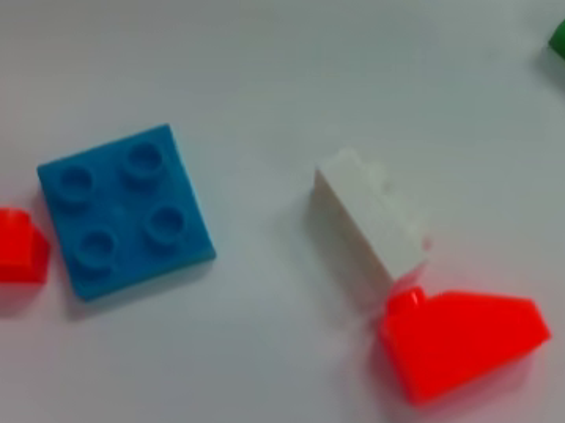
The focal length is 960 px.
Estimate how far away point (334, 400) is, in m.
0.211
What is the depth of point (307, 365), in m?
0.213
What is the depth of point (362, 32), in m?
0.235
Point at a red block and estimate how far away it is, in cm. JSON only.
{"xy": [446, 340], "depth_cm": 20.1}
